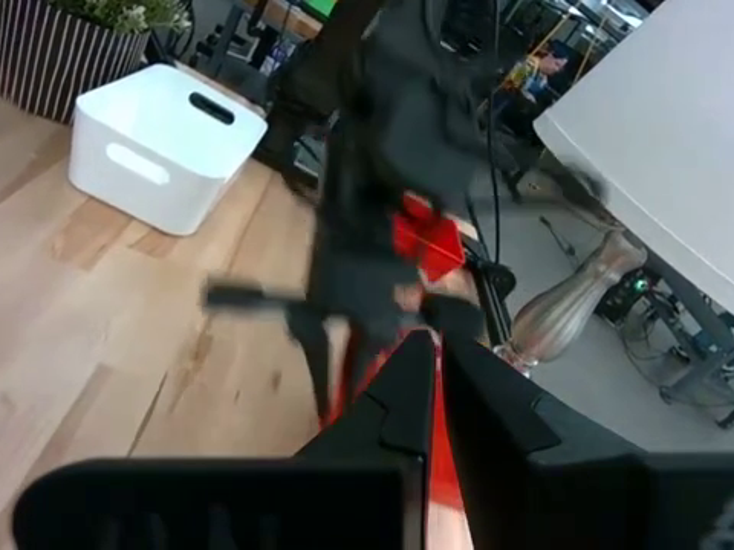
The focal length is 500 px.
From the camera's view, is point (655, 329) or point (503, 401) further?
point (655, 329)

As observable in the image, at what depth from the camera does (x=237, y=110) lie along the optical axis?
2.069 feet

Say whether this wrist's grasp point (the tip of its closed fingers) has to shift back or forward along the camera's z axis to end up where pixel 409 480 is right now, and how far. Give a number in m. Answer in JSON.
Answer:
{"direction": "back", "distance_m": 0.072}

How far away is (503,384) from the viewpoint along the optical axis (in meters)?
0.077

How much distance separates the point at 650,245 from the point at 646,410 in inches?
115.86

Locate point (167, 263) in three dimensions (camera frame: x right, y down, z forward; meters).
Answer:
(-0.182, -0.011, 0.472)

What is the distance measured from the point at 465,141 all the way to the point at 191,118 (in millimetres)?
429

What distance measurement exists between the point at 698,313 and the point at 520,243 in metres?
1.249

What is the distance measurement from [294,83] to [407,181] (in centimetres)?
43.0

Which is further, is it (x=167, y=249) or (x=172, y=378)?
(x=167, y=249)

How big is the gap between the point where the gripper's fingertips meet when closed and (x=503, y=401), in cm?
3.8

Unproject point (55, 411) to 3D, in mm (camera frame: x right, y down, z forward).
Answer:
(-196, 86, 328)

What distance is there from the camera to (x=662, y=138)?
0.304 metres

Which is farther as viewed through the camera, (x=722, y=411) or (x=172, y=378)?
(x=722, y=411)

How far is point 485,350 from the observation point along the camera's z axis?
93 mm

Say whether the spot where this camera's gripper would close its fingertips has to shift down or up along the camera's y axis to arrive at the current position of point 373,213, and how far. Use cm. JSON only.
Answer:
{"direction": "up", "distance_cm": 5.7}

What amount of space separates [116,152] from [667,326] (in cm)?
371.6

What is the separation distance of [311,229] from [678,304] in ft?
11.390

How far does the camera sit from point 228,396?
0.400 metres

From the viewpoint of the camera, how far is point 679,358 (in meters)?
3.275

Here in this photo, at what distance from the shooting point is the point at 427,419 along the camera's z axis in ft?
0.220

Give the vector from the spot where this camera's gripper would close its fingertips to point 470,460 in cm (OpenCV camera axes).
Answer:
(-0.1, 1.2, -2.8)

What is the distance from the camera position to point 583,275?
0.430 metres

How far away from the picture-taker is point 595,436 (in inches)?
2.38

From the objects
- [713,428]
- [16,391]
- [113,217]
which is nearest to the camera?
[16,391]

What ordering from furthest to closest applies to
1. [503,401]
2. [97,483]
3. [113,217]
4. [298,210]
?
[298,210]
[113,217]
[503,401]
[97,483]

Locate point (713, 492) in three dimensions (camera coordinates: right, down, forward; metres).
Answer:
(0.025, 0.016, 0.035)
